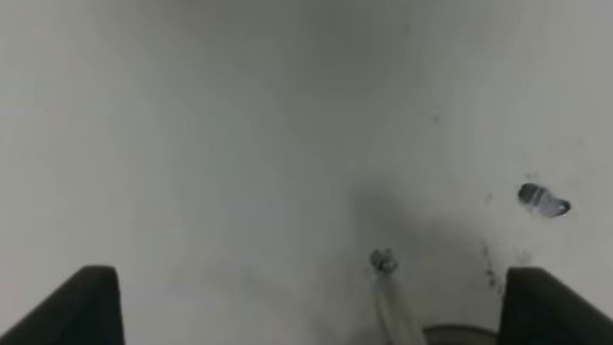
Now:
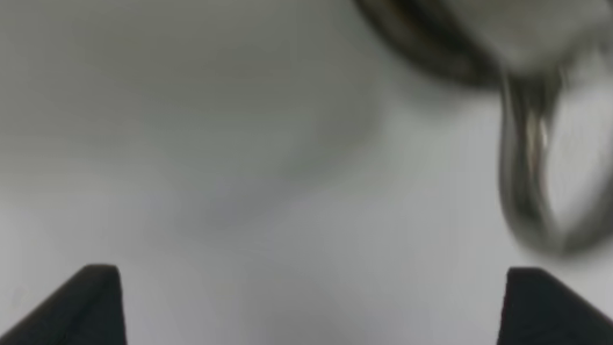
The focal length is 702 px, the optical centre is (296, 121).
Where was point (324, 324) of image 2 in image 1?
out of view
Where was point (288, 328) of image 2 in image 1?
out of view
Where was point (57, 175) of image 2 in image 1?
out of view
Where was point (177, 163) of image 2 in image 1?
out of view
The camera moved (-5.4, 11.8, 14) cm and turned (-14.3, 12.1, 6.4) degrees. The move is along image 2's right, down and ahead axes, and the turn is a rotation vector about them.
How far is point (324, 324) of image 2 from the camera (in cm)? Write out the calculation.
In image 1: out of view, so can't triangulate
Depth ≈ 19.0 cm
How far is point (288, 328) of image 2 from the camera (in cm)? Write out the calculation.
In image 1: out of view, so can't triangulate
Depth ≈ 18.9 cm
